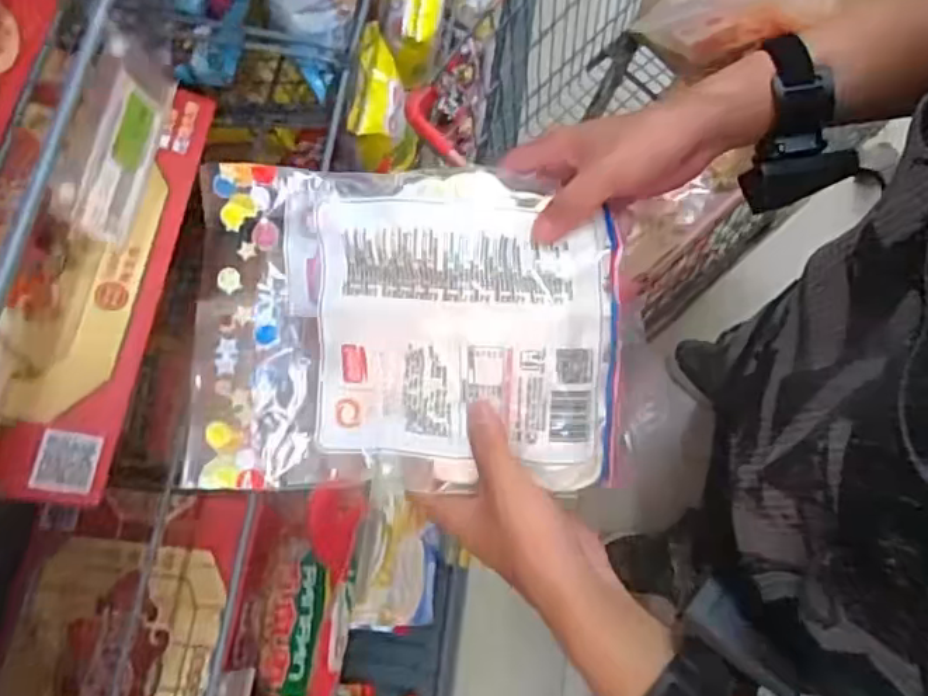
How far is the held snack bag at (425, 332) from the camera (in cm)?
47.7
